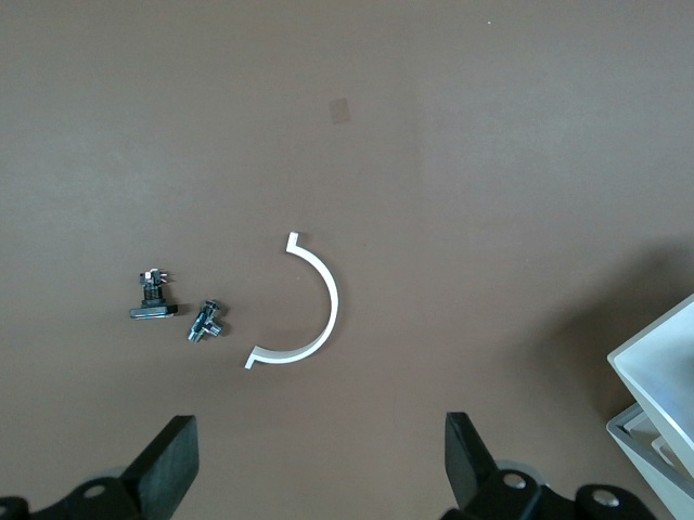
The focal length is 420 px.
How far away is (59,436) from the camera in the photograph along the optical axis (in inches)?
23.64

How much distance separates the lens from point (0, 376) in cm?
58.9

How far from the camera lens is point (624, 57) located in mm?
522

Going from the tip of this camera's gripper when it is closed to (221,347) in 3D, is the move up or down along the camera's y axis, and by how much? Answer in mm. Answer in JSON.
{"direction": "down", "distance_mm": 52}

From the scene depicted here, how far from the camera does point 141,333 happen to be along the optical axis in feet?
1.898

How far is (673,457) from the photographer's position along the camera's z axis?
479 millimetres

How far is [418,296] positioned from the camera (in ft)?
1.862

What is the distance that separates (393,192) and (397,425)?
0.325 meters

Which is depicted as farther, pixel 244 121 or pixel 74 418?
pixel 74 418

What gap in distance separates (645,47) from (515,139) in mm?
192

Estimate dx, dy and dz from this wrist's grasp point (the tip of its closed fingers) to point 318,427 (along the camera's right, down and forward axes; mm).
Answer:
(-35, 169, 430)

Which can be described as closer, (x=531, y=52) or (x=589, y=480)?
(x=531, y=52)

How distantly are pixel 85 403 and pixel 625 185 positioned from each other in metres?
0.798

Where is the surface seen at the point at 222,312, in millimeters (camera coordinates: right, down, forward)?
(-174, 65, 573)

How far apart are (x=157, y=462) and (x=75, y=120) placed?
22.54 inches

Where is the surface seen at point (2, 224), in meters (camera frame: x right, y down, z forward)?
(-0.468, -0.054, 0.560)

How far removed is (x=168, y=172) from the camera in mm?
548

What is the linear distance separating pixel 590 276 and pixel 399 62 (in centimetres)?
37.8

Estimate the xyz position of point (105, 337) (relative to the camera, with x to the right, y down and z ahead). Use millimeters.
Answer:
(-340, 101, 580)

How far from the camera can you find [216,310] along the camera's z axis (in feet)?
1.850

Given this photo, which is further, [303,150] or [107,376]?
[107,376]

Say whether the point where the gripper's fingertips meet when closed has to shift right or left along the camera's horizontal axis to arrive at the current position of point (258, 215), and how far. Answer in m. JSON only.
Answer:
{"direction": "left", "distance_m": 0.111}

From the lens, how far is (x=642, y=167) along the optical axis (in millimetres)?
540

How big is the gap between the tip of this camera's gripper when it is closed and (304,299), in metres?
0.409

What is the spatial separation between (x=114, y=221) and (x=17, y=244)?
138 millimetres
